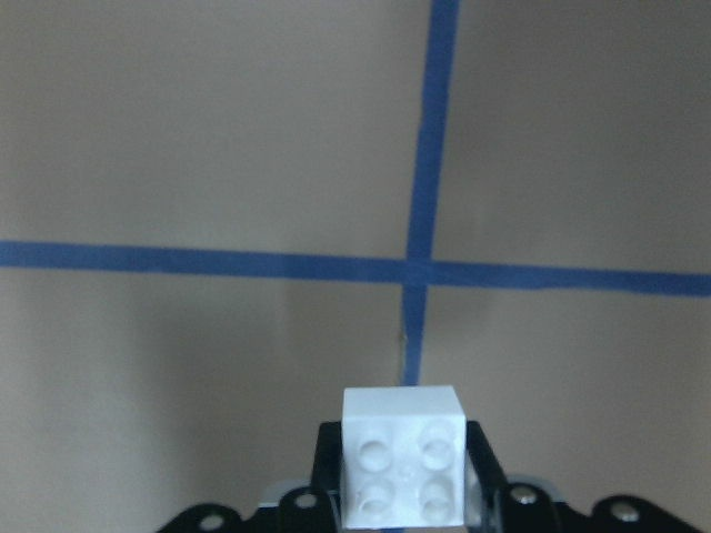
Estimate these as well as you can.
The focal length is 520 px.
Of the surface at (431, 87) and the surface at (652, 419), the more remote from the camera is the surface at (652, 419).
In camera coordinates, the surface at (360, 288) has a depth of 0.196 metres.
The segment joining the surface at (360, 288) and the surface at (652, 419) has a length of 0.137 metres.
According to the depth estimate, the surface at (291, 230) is 0.191 metres from the camera.
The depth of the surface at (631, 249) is 0.202 metres.
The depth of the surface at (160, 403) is 0.200 metres.
